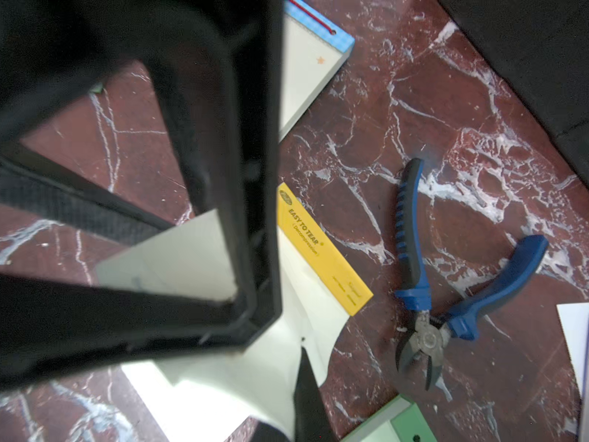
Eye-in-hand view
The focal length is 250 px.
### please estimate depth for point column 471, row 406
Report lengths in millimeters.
181 millimeters

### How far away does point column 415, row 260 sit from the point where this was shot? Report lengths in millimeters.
178 millimeters

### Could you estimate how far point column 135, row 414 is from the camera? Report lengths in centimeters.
15.6 centimeters

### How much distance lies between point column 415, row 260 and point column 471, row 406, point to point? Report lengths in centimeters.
10.6 centimeters

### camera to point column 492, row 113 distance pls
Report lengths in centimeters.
23.9 centimeters

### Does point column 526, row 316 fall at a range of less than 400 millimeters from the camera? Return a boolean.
true

